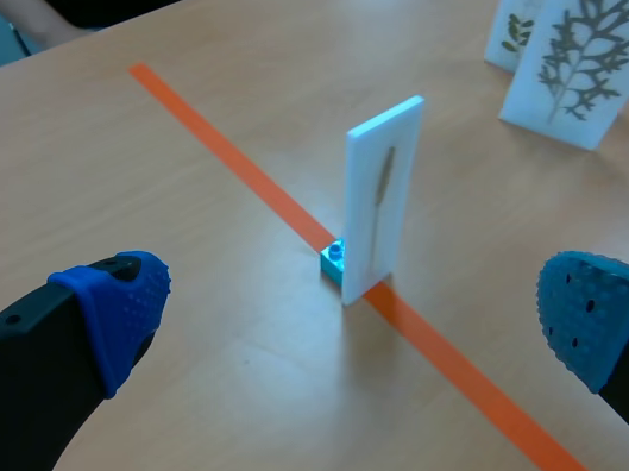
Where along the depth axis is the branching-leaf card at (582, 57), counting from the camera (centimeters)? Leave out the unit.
37.5
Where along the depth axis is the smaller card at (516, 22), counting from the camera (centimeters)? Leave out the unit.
46.7
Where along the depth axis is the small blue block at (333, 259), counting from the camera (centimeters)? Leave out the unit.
32.5
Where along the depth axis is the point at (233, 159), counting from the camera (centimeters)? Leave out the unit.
41.3
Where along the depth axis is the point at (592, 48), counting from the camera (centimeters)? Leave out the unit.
36.6
